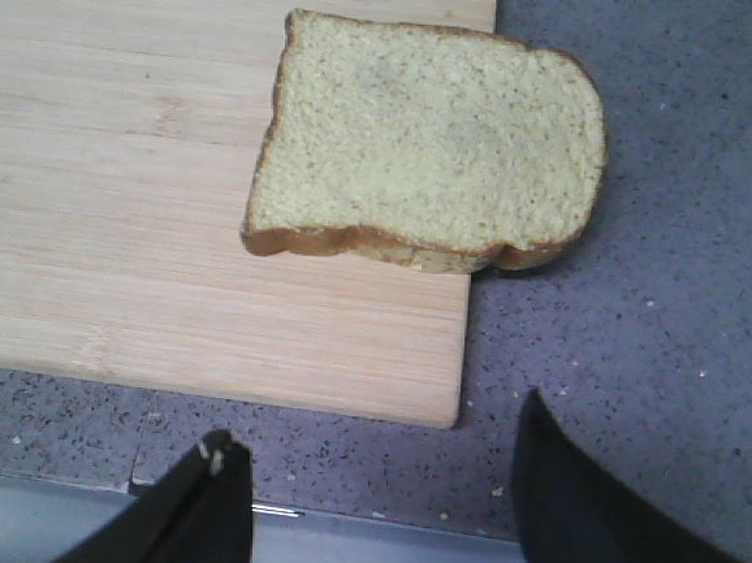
Prompt: How far in front of the tool tip does the bread sit along the approach axis, ignoring sideways offset?
Response: 0.173 metres

Prompt: Alignment to the bread, two components please: lateral and vertical.
Response: right 0.022 metres, up 0.035 metres

